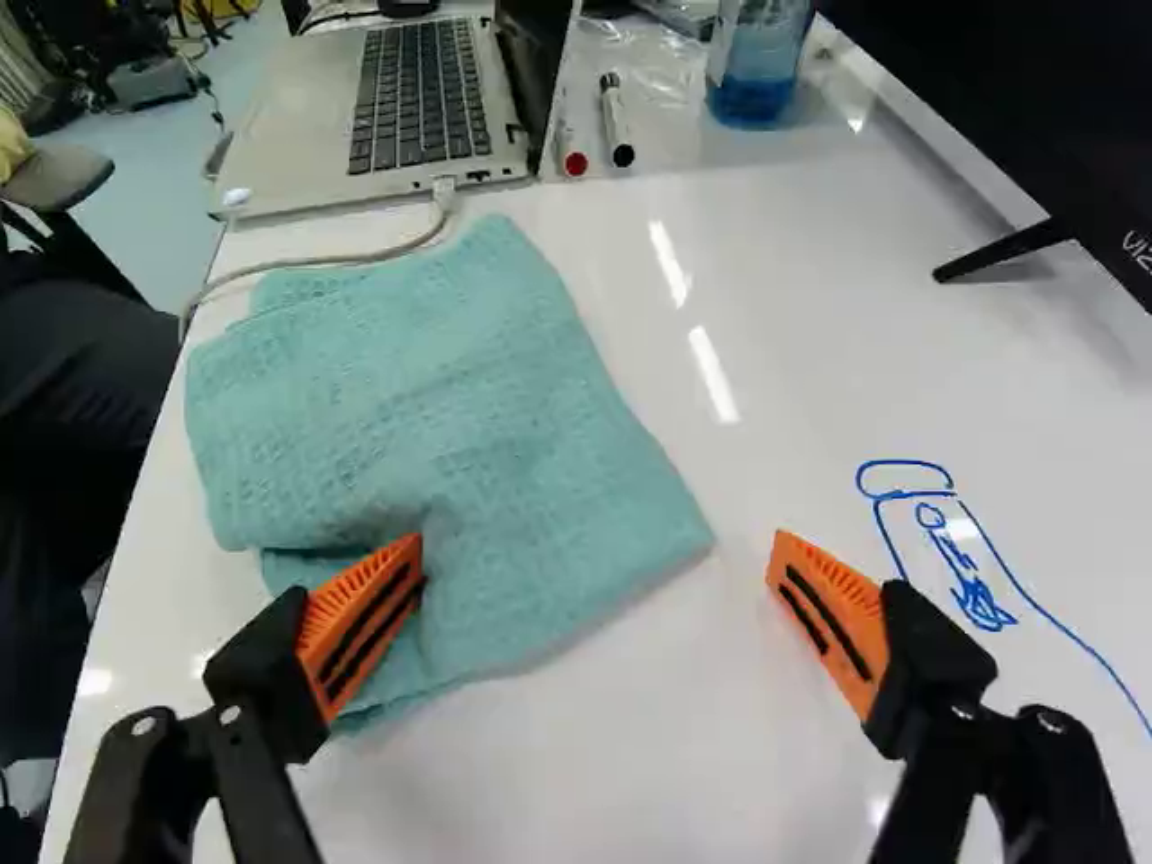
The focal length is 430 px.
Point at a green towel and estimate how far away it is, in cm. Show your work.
Location: (432, 434)
Edges: (261, 554), (597, 351)
Size in pixels = √((597 − 261)² + (554 − 351)²) = 393 px
Real size ≈ 16.4 cm
Depth = focal length × real size / size in pixels = 430 × 16.4 / 393 = 17.9 cm
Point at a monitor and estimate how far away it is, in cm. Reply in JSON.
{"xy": [1026, 107], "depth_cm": 22.5}
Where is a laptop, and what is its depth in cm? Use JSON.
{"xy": [387, 107], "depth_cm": 34.8}
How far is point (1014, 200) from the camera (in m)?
0.299
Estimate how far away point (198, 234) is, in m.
1.526
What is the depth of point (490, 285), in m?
0.232
